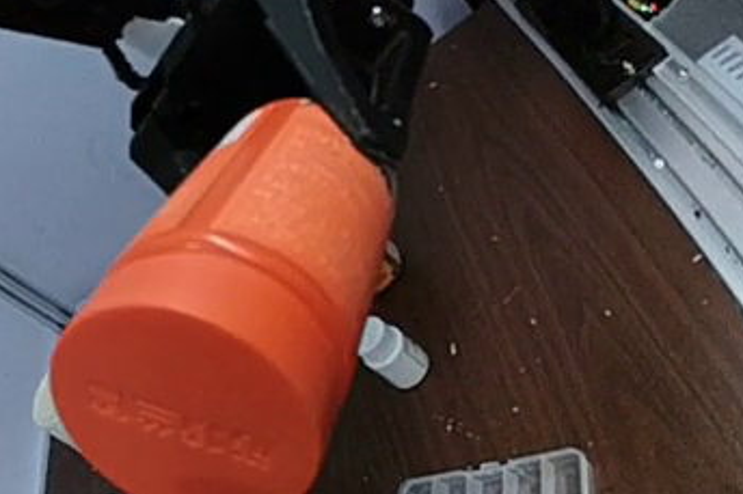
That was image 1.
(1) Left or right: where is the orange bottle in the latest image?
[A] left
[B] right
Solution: [A]
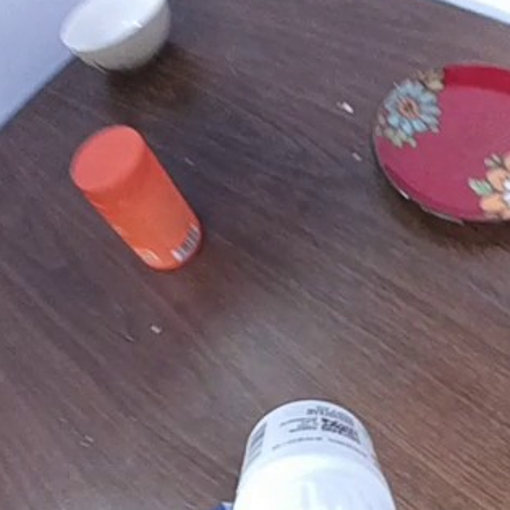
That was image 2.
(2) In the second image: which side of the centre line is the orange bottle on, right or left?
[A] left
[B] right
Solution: [A]
